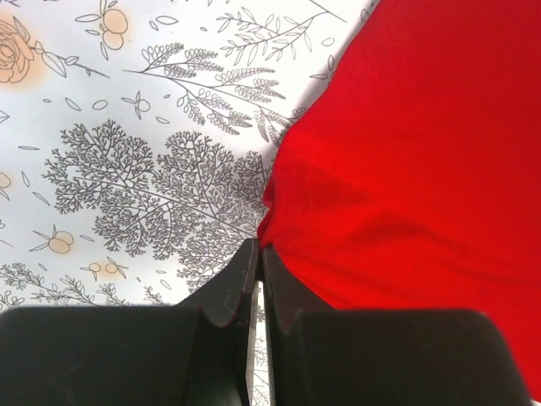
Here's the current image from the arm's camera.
the spot at pixel <480, 288> / the spot at pixel <523, 246> distance (cm): 3.5
range to the spot at pixel <480, 288> (cm): 21.5
farther from camera (the spot at pixel <523, 246> vs the spot at pixel <47, 73>): spot at pixel <523, 246>
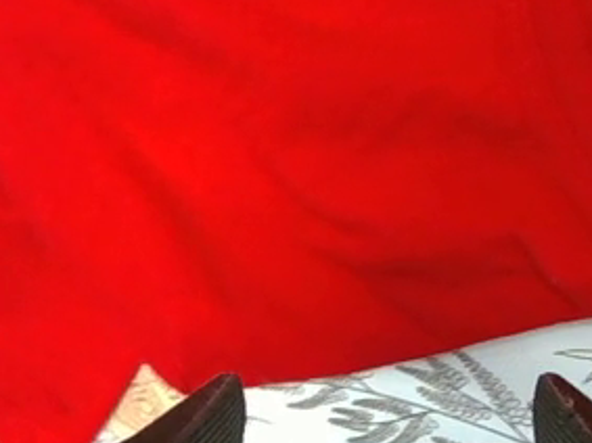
the spot at pixel <402, 387> / the spot at pixel <233, 74> distance (cm): 8.6
range to the spot at pixel <496, 435> (cm): 19.3
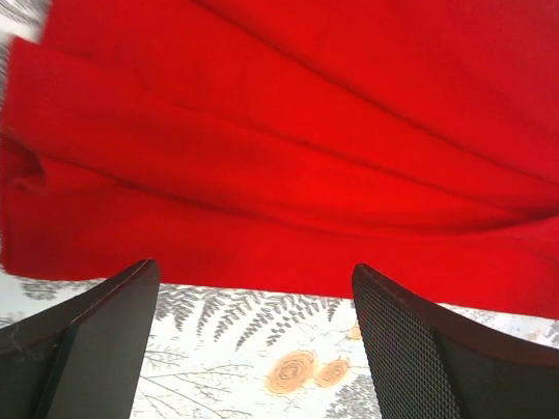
the spot at pixel <540, 126> / the spot at pixel <31, 111> distance (cm): 28.9
range to the spot at pixel <256, 203> (cm): 19.4
